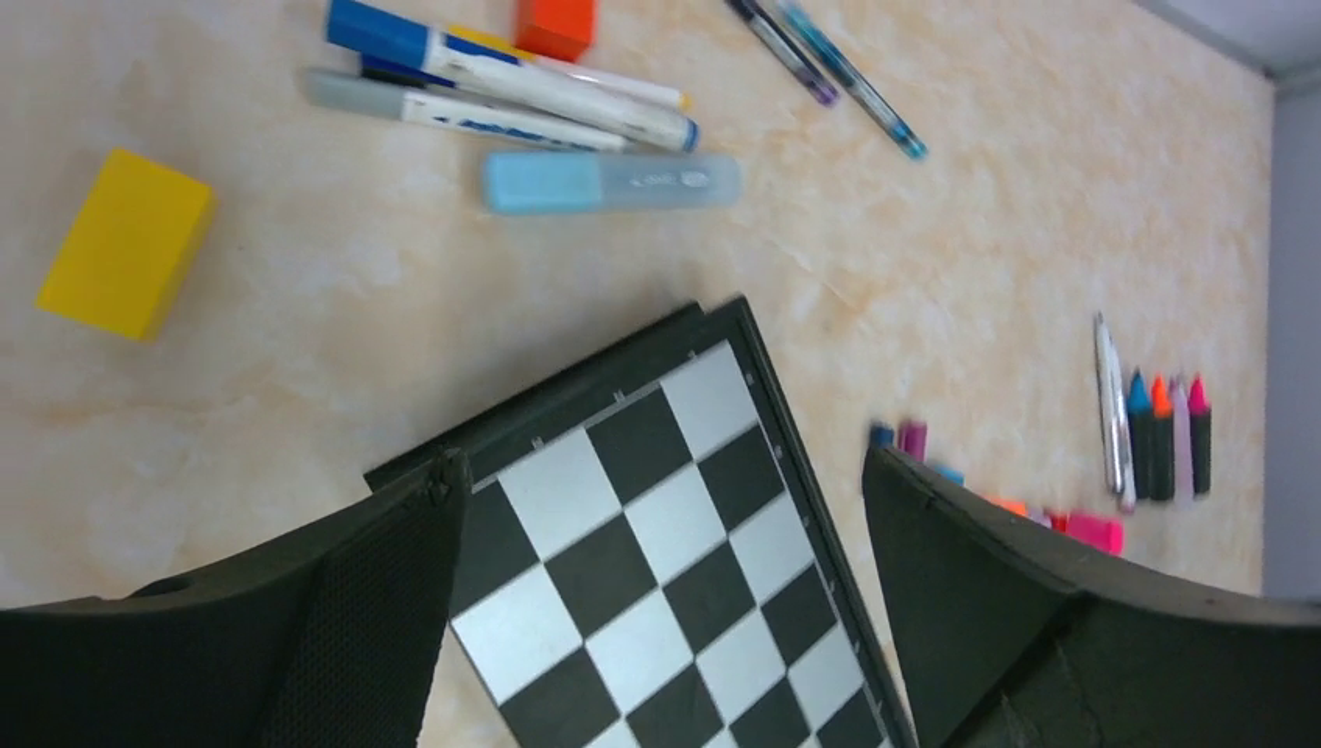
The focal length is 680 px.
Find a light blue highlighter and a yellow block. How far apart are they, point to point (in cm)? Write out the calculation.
Light blue highlighter: at (608, 179), depth ≈ 27.2 cm
Yellow block: at (125, 242), depth ≈ 18.9 cm
Offset across the image ≈ 13.6 cm
Depth offset = 27.2 - 18.9 = 8.3 cm
Distance = sqrt(offset across the image^2 + depth offset^2) = sqrt(13.6^2 + 8.3^2) = 15.9 cm
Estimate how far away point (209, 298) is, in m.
0.220
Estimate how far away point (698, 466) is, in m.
0.271
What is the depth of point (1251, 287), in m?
0.611
